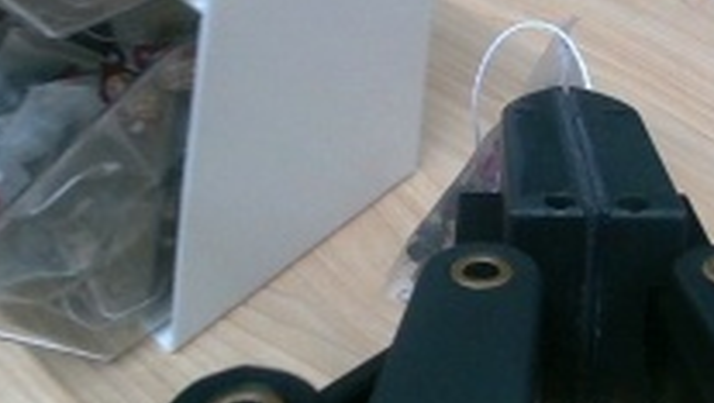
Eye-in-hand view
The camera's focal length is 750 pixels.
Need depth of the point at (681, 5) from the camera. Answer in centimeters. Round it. Estimated at 44cm.
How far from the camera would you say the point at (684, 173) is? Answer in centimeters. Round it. Roughly 34cm.
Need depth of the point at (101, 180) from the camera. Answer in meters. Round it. The camera is 0.22m from the point at (101, 180).
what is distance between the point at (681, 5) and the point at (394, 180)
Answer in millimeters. Estimated: 247mm.
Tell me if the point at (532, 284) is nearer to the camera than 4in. Yep.
